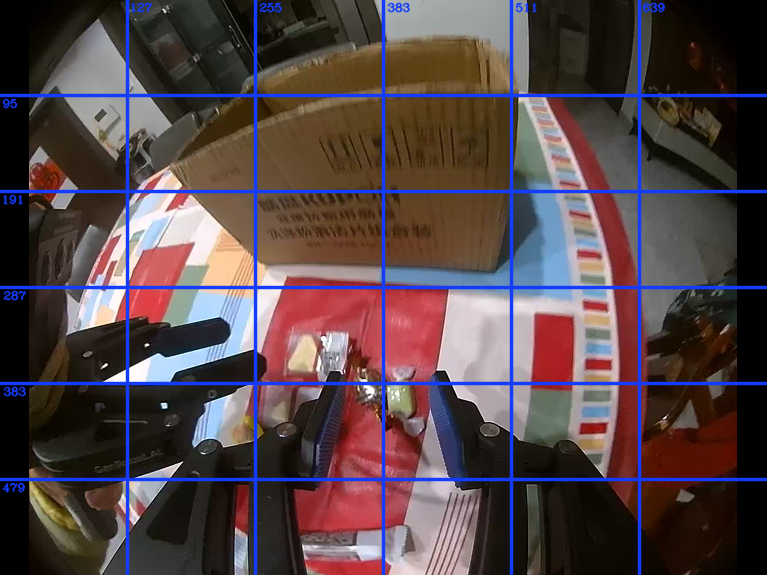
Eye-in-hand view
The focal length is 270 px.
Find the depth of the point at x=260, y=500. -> 4.8 centimeters.
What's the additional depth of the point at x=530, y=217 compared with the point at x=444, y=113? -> 13.3 centimeters.
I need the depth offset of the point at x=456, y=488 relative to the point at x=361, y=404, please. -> -4.1 centimeters.
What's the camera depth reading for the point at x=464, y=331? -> 20.1 centimeters.
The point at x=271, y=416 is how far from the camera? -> 20.0 centimeters.
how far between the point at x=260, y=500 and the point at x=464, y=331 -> 17.9 centimeters.
